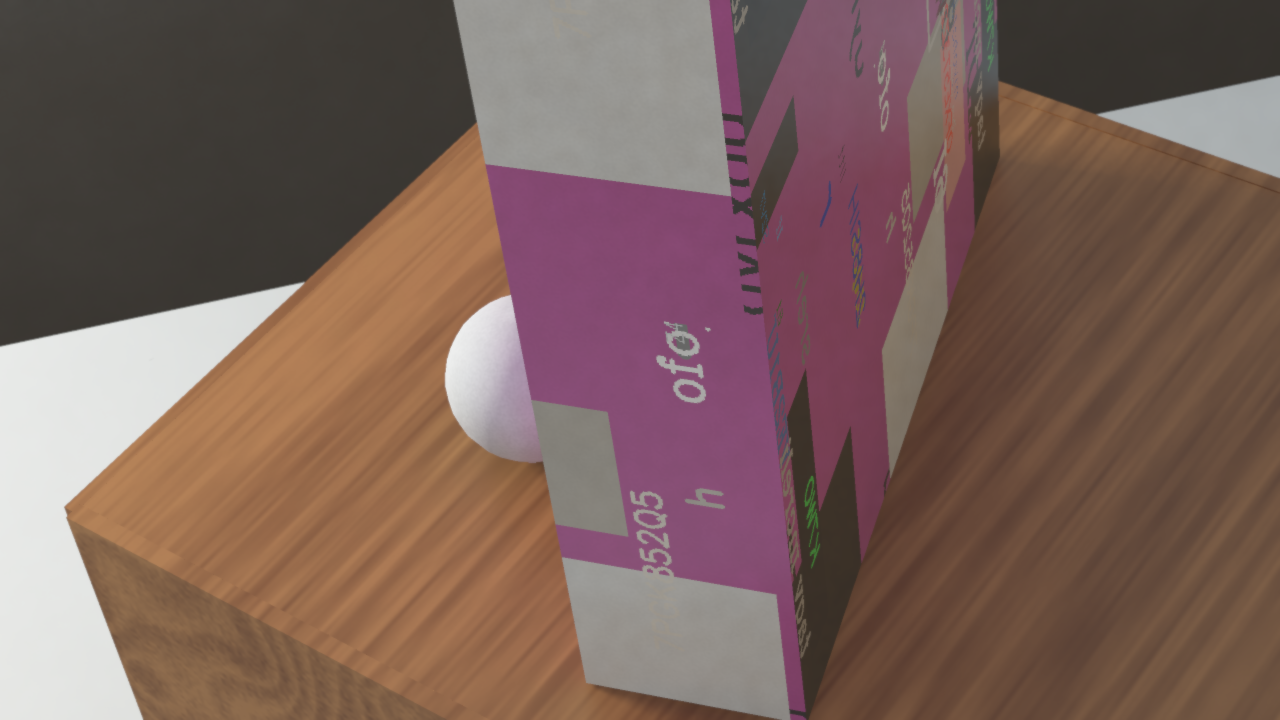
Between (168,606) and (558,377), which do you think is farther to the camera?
(168,606)

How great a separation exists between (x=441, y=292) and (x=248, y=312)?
46.2 centimetres

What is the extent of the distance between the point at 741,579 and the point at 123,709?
50.4 cm

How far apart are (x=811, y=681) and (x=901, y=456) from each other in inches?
3.22

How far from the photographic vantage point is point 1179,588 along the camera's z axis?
650 mm

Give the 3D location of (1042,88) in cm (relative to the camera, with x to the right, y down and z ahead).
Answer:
(21.8, -14.7, 148.5)

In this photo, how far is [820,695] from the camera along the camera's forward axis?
25.14 inches

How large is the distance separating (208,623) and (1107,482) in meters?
0.228

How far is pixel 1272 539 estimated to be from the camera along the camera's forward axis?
0.657 metres

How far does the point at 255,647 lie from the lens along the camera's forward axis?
685mm

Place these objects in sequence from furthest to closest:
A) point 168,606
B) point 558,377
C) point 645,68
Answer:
1. point 168,606
2. point 558,377
3. point 645,68

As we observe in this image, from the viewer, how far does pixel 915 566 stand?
66.3 centimetres

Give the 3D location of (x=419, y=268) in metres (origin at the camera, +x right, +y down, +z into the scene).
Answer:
(-0.061, -0.025, 0.759)

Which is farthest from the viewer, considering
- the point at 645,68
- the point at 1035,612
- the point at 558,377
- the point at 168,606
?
the point at 168,606

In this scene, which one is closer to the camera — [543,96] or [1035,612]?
[543,96]

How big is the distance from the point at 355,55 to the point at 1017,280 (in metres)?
0.708

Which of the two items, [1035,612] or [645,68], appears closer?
[645,68]

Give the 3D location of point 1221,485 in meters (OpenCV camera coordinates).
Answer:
(0.142, 0.031, 0.671)

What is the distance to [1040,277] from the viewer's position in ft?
2.394

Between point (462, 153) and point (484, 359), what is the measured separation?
13.2 centimetres

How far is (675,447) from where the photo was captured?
577mm

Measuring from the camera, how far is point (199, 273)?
145.9cm

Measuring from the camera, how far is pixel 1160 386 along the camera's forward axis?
69.7cm
